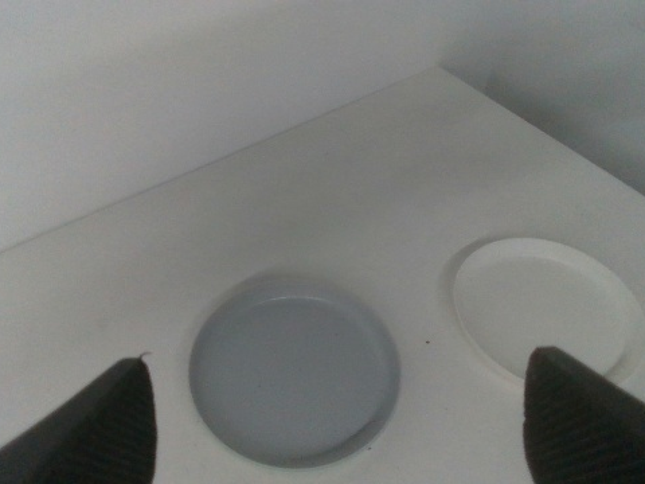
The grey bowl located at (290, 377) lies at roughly 54.9cm from the camera.
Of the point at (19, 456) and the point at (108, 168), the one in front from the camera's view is the point at (19, 456).
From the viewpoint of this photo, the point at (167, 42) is 60.8cm away.
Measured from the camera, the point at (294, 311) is 59.8cm away.
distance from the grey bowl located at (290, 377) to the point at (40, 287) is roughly 27.0cm
